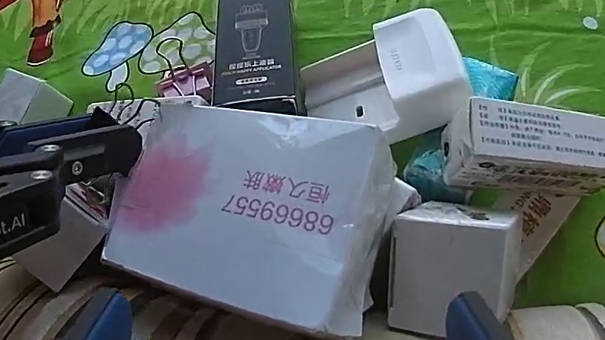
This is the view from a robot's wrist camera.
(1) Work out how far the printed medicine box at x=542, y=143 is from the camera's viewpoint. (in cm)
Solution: 15.2 centimeters.
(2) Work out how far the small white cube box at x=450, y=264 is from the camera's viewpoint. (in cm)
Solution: 14.6 centimeters.
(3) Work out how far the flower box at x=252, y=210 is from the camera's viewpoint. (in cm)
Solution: 14.3 centimeters.
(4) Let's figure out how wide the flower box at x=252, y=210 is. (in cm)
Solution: 6.4 centimeters.
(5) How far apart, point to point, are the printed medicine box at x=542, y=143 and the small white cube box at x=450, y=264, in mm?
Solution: 56 millimeters.
